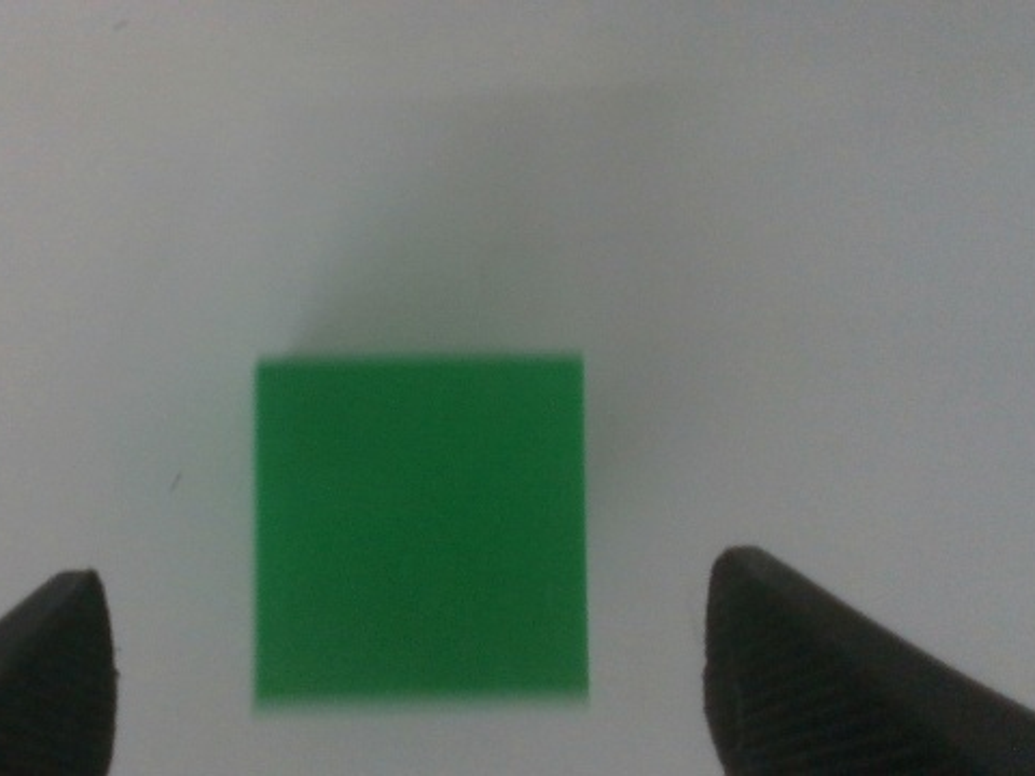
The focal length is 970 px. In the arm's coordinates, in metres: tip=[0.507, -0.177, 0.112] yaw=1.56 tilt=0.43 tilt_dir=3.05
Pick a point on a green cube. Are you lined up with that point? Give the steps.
Green cube: at (421, 531)
Going straight down, the gripper lands at: (413, 586)
Gap right in the image ≈ 0.002 m
Gap up in the image ≈ 0.009 m
Image right, in the arm's axes = (cos(yaw), sin(yaw)) = (cos(1.56), sin(1.56)) = (0.011, 1.000)
Image up, in the arm's axes = (-sin(yaw), cos(yaw)) = (-1.000, 0.011)
Move = gap right * image right + gap up * image up = 0.002 * (0.011, 1.000) + 0.009 * (-1.000, 0.011) = (-0.009, 0.002) m
Target = tip + move = (0.507, -0.177) + (-0.009, 0.002) = (0.498, -0.175) m
Length of the move = sqrt((-0.009)^2 + 0.002^2) = 0.009 m
Lined up (within 0.02 m)? 0.009 < 0.02, so yes
